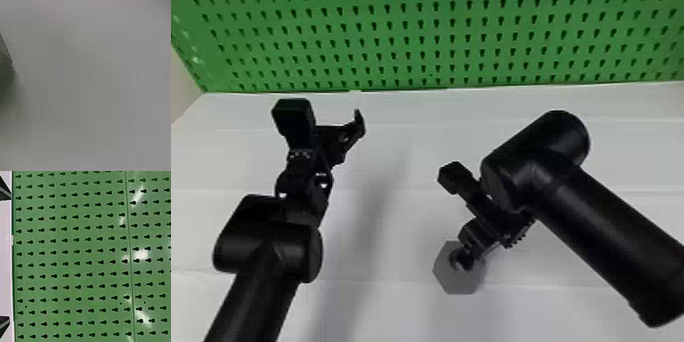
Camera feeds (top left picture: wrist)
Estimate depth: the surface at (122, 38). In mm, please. 207mm, roughly.
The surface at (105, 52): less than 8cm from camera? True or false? False
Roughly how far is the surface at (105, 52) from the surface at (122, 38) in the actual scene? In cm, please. My estimate is 2.1cm.
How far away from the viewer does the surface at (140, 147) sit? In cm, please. It's roughly 18.8cm from the lens.
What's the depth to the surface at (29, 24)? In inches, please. Somewhere near 7.8in.
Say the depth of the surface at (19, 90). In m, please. It's about 0.184m away.
